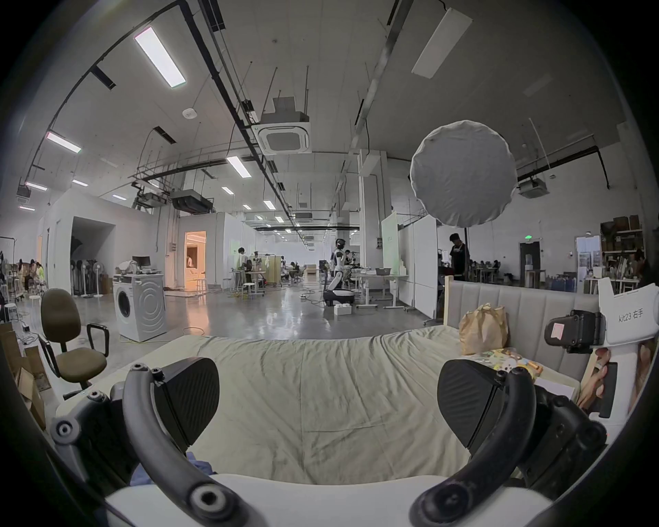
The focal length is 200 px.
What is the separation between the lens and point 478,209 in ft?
3.797

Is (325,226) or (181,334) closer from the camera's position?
(181,334)

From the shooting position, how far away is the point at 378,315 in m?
3.526

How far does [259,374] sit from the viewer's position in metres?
0.745

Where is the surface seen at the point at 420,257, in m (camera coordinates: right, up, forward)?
(1.674, 0.119, 3.338)

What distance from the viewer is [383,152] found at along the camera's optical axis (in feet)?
19.660

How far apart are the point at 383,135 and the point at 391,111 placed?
3.485ft

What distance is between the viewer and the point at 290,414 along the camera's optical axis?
50.4cm

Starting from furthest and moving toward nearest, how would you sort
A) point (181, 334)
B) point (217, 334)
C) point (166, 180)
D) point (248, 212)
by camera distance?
point (248, 212)
point (166, 180)
point (217, 334)
point (181, 334)

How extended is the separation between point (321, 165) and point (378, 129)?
9.176 feet

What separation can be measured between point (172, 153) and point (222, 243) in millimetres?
3968

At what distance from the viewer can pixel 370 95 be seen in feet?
9.228

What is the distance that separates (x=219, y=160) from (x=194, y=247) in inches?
151.63

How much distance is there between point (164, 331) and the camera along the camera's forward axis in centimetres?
198.1

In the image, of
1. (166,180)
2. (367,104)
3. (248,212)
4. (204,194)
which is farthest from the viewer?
(248,212)

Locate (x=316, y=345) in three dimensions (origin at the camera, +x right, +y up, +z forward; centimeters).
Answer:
(-7.8, -48.6, 110.7)

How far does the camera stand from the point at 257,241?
24.231 feet

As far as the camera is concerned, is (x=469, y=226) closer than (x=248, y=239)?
Yes

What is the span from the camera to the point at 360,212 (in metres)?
6.423

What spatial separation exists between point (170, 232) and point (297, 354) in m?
7.652

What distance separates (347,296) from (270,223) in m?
5.136

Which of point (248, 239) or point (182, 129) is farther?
point (248, 239)

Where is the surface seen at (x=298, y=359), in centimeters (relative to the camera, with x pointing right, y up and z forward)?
(-16.0, -48.5, 91.1)
